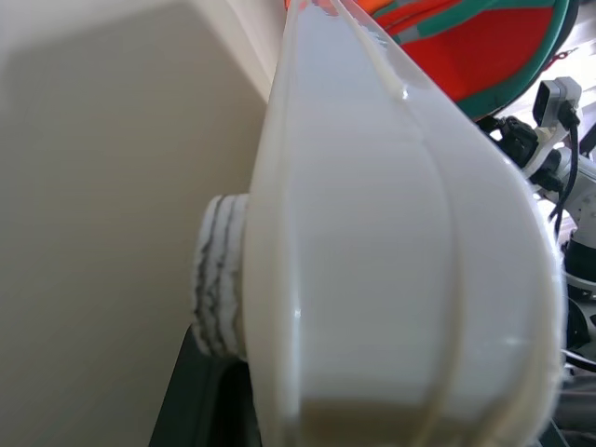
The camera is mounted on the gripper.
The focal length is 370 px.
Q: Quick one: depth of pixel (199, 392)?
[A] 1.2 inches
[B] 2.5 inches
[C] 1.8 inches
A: [B] 2.5 inches
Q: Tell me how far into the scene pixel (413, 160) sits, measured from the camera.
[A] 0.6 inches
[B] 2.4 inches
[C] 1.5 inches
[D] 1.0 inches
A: [B] 2.4 inches
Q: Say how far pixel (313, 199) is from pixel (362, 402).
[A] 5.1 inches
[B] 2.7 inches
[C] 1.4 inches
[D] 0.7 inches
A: [C] 1.4 inches
